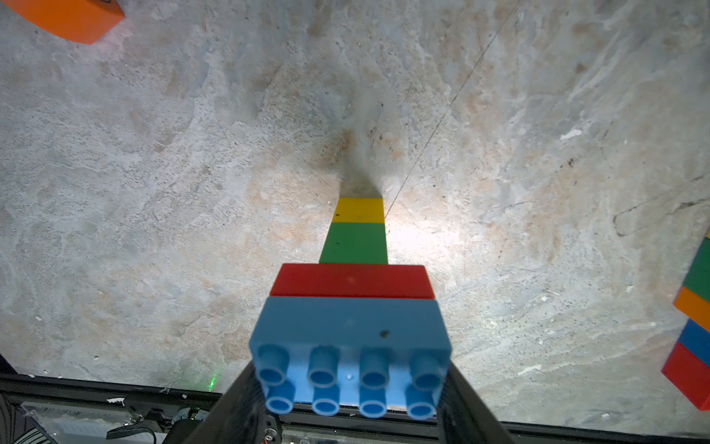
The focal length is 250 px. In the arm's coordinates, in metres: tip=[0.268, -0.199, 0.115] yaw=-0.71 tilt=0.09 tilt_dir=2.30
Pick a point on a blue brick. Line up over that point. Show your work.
Blue brick: at (351, 326)
Spot straight below the gripper: (350, 368)
Gap right in the image ≈ 0.000 m
Gap up in the image ≈ 0.024 m
Image right, in the arm's axes = (cos(yaw), sin(yaw)) = (cos(-0.71), sin(-0.71)) = (0.758, -0.652)
Image up, in the arm's axes = (-sin(yaw), cos(yaw)) = (0.652, 0.758)
Move = gap right × image right + gap up × image up = 0.000 × (0.758, -0.652) + 0.024 × (0.652, 0.758) = (0.016, 0.018) m
Target = tip + move = (0.268, -0.199) + (0.016, 0.018) = (0.284, -0.181) m
Length of the move = √(0.016² + 0.018²) = 0.024 m
Already lined up (within 0.02 m)? 0.024 ≥ 0.02, so no
